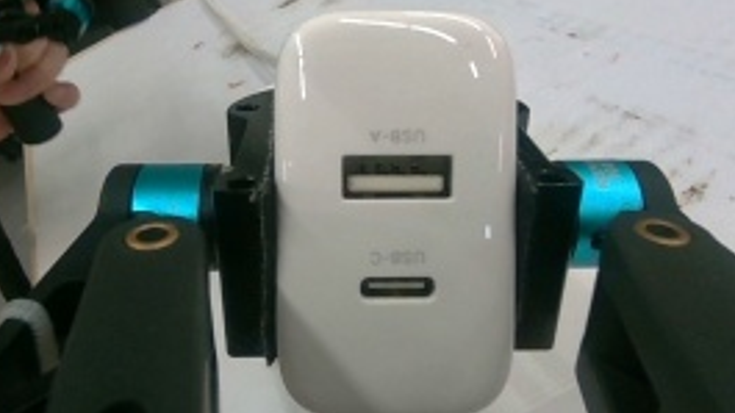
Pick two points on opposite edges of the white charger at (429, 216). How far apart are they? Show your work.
Actual size ~ 3.3 cm
Edge pixels: (281, 216), (514, 216)
Size in the image = 514 - 281 = 233 px
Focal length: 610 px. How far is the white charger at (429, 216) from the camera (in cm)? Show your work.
Distance = focal length * actual size / size in the image = 610 * 3.3 / 233 = 8.6 cm
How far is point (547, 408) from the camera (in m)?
0.17
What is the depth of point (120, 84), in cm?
47.1
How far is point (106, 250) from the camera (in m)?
0.07
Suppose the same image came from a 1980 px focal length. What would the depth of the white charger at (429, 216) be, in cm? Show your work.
Distance = focal length * actual size / size in the image = 1980 * 3.3 / 233 = 28.0 cm
